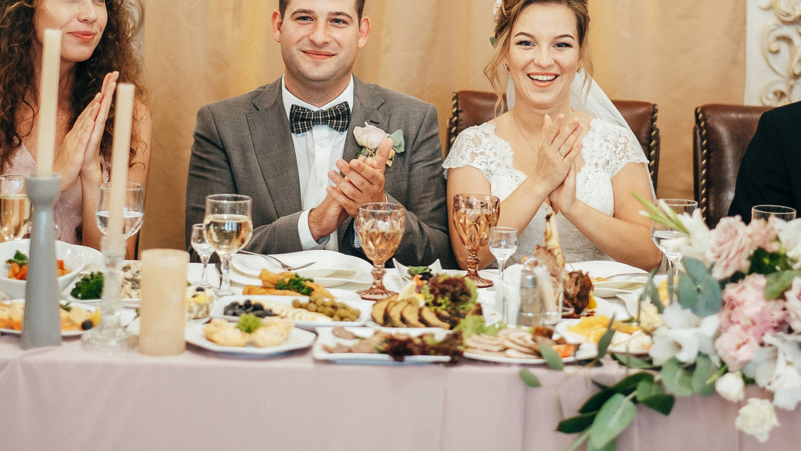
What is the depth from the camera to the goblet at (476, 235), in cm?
447.7
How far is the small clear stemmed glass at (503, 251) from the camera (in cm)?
430.0
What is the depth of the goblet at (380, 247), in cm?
432.4
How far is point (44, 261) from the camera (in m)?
3.650
